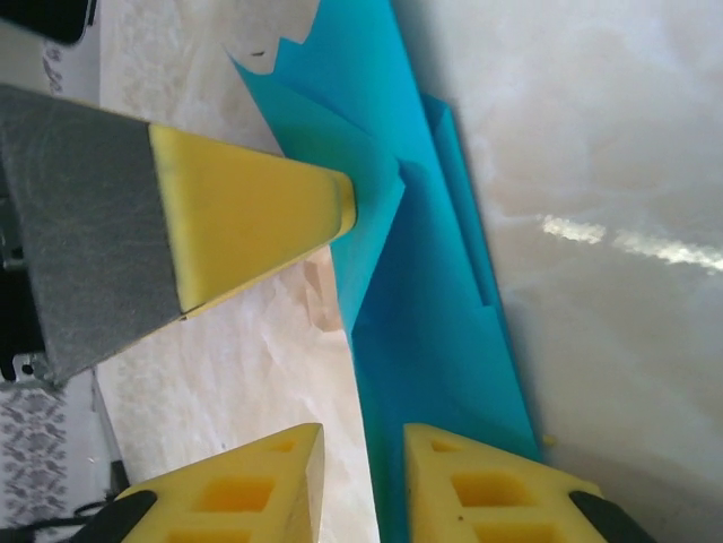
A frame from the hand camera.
<question>How much distance separates the camera from the paper @ (340, 102), in millimeters? No need to be exact.</question>
<answer>124 mm.</answer>
<question>To line the hand up with the paper @ (340, 102), how far left or right, and how far up or down, in millimeters? No need to be exact.</question>
<answer>Left by 6 mm, up by 62 mm.</answer>
